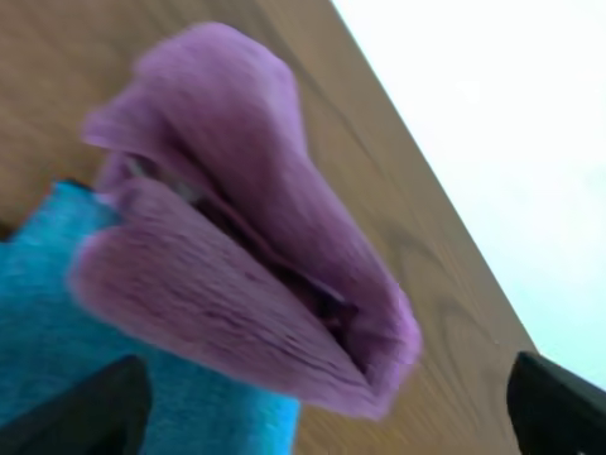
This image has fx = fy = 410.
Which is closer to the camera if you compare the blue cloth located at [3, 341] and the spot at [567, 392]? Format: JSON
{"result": "spot at [567, 392]"}
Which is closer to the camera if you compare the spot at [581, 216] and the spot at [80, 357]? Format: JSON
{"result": "spot at [80, 357]"}
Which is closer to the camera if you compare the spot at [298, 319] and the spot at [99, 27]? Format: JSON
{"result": "spot at [298, 319]"}
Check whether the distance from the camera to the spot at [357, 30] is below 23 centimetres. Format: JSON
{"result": false}
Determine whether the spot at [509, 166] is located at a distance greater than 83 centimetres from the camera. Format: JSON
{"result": false}
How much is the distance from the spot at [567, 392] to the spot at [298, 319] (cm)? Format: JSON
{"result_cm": 8.7}
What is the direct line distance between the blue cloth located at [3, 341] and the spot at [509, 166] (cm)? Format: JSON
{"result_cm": 39.7}
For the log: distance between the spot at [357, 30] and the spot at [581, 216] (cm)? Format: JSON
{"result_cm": 27.6}
